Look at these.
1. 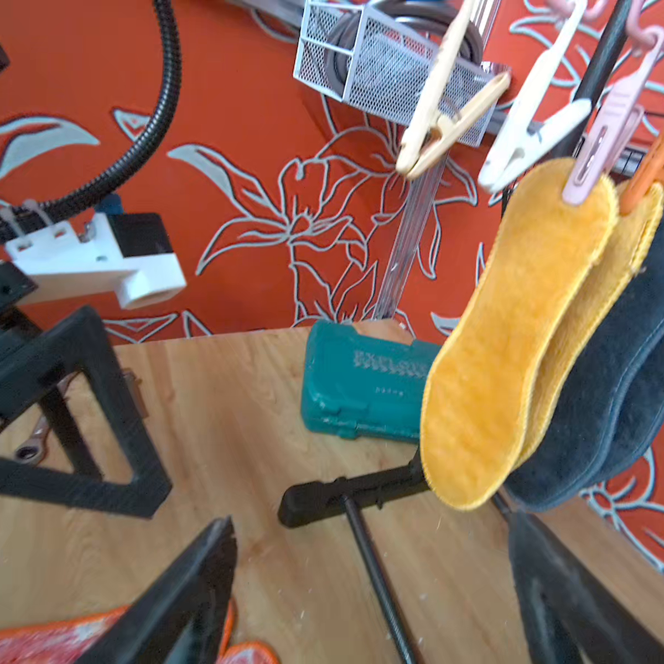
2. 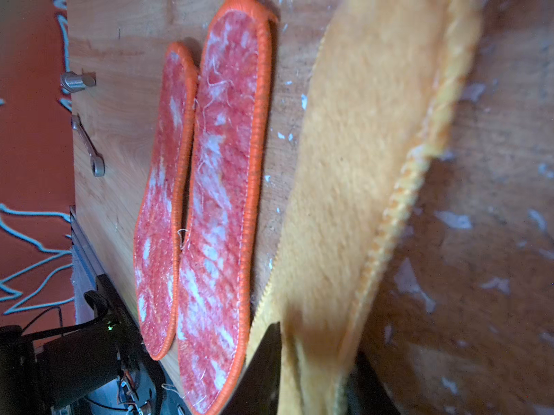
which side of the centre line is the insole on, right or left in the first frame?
right

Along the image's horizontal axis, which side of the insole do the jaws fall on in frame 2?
right

